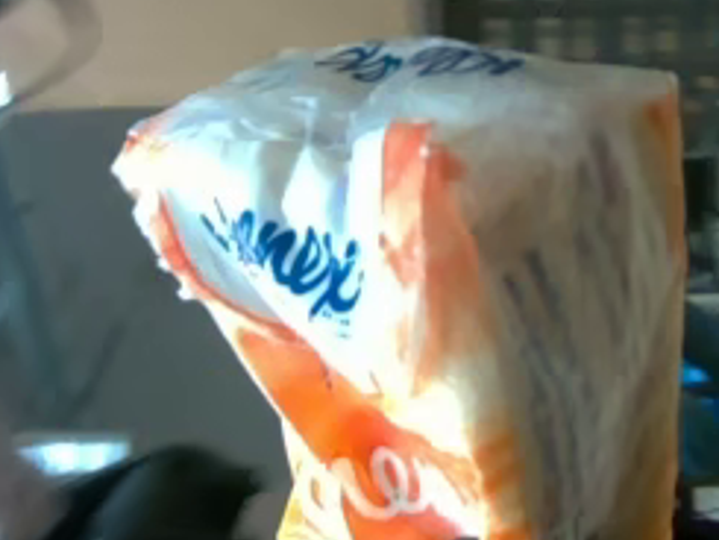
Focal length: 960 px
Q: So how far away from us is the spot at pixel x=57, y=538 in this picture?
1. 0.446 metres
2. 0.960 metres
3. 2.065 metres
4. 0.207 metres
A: 1
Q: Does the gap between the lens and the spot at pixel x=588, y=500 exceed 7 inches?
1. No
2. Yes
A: 1
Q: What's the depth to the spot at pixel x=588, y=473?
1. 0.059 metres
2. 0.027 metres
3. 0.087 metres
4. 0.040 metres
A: 3
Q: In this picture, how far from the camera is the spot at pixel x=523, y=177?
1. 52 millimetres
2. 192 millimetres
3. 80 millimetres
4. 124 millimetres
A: 3
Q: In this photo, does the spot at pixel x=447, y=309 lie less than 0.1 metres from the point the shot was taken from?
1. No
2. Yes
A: 2
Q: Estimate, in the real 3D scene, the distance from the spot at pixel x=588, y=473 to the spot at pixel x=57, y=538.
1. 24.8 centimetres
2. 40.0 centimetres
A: 2
